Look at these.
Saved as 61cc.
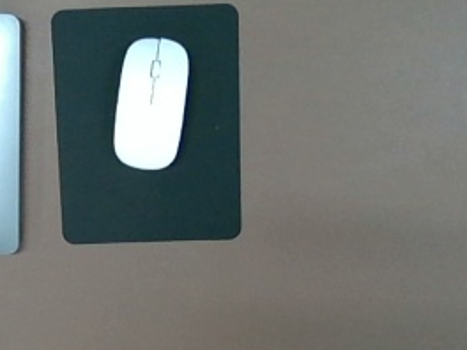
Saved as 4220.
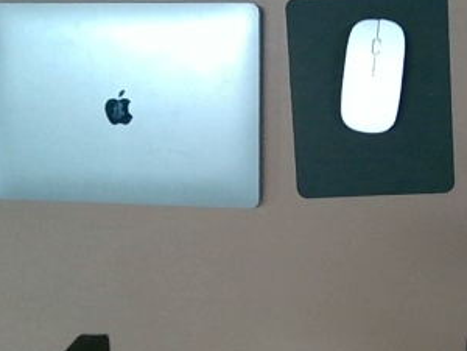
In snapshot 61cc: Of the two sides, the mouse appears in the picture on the left.
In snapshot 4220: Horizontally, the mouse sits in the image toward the right.
